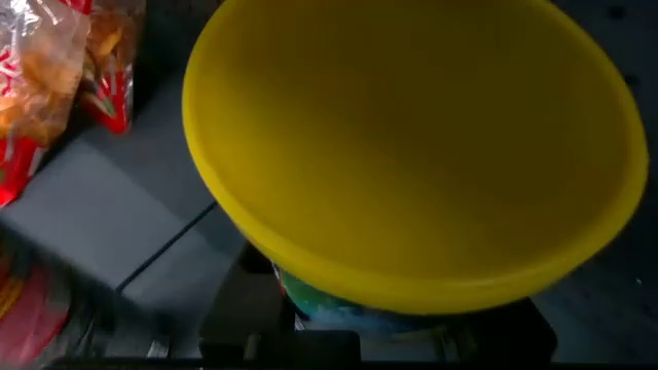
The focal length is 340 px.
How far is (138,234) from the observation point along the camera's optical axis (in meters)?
0.33

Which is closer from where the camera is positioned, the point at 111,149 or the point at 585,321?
the point at 585,321

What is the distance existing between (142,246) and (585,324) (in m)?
0.41

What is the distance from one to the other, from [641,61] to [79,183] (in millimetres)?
472

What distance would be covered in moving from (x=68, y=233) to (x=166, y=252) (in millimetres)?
98

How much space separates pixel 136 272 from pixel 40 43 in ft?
0.70

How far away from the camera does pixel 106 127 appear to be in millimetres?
391

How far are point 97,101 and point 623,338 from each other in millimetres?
546

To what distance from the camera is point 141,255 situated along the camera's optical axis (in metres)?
0.32

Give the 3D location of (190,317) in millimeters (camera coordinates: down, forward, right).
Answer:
(111, 288, -115)

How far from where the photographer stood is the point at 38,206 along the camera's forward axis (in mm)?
340

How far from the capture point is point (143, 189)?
1.182 ft

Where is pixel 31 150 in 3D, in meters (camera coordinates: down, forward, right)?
(-0.035, 0.327, -0.285)

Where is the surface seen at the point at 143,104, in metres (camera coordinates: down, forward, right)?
(-0.101, 0.415, -0.225)

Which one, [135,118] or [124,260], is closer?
[124,260]

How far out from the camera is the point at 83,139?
1.264 feet

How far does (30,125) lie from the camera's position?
0.32 metres

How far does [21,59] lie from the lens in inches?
11.04

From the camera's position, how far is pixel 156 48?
39.8 centimetres

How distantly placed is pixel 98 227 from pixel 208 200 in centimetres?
10.6
